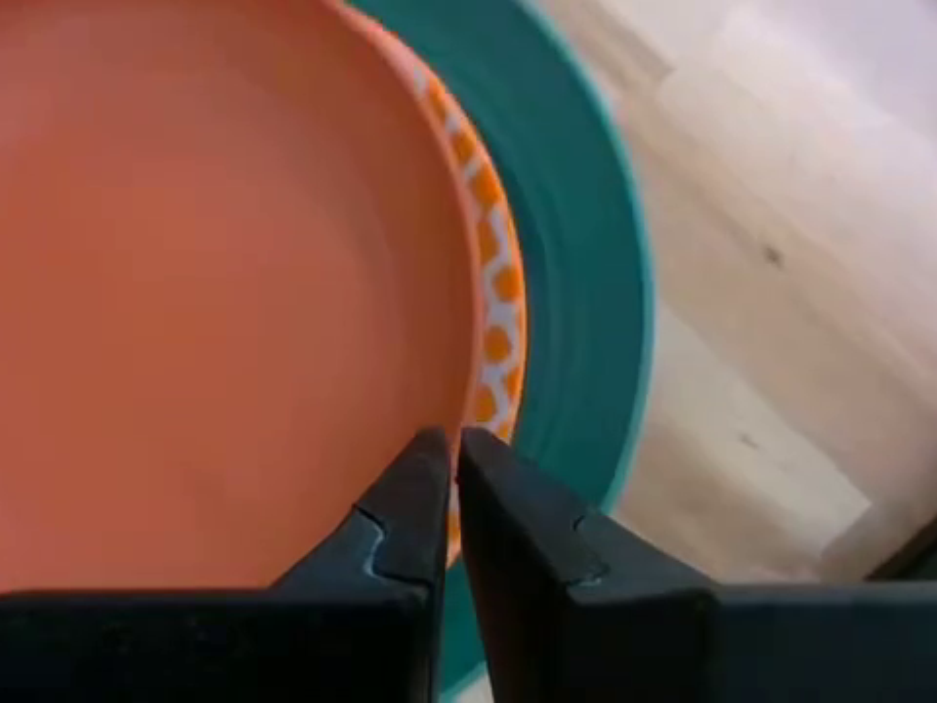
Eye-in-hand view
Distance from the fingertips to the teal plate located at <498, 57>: 118 mm.
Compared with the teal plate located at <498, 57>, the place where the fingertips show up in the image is lower.
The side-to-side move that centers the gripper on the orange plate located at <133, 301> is 89 mm to the left.
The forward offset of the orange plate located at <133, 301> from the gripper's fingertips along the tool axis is 76 mm.
